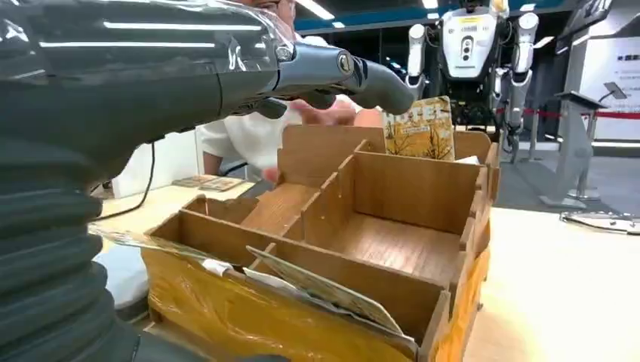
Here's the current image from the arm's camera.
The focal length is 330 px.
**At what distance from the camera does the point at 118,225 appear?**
17.2 inches

